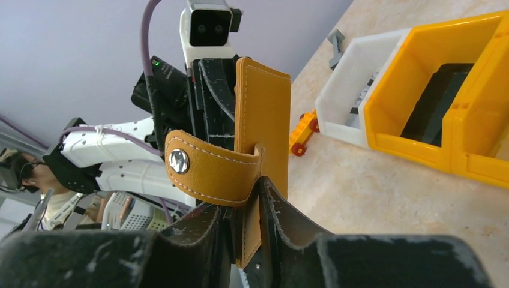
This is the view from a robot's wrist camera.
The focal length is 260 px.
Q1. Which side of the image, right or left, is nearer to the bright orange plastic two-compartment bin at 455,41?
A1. right

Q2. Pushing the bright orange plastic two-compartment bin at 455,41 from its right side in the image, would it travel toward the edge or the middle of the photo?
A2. the middle

